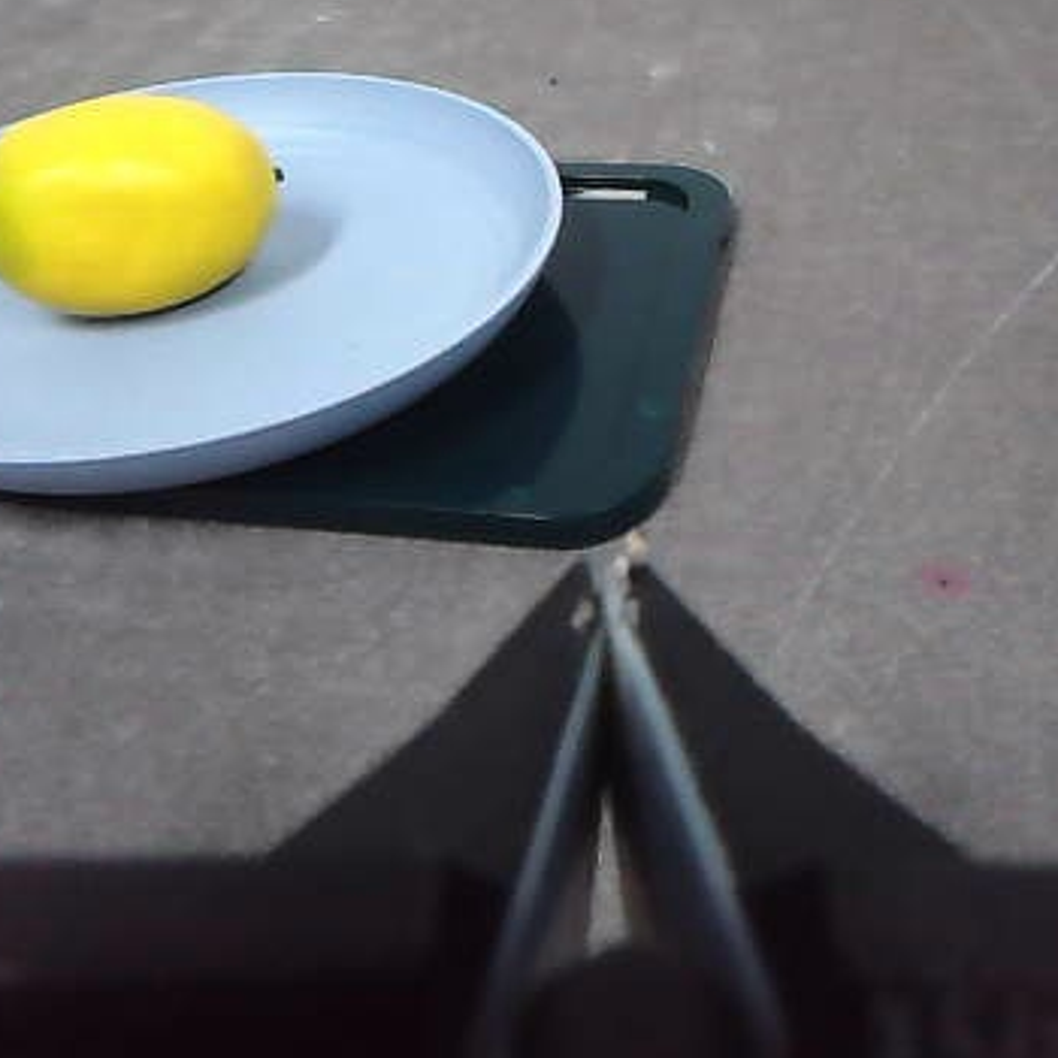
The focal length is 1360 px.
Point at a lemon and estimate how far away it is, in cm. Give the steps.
Pixel: (110, 204)
Edges: (116, 95), (116, 312)
Span in the image = 312 - 95 = 217 px
Actual span: about 5.6 cm
Depth = focal length * actual span / span in the image = 1360 * 5.6 / 217 = 35.1 cm
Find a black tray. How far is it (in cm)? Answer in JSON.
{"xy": [554, 442], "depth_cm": 31.8}
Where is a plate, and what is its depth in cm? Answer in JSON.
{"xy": [412, 234], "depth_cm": 38.7}
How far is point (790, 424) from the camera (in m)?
0.33
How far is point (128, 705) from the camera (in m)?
0.27
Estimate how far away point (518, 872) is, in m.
0.08
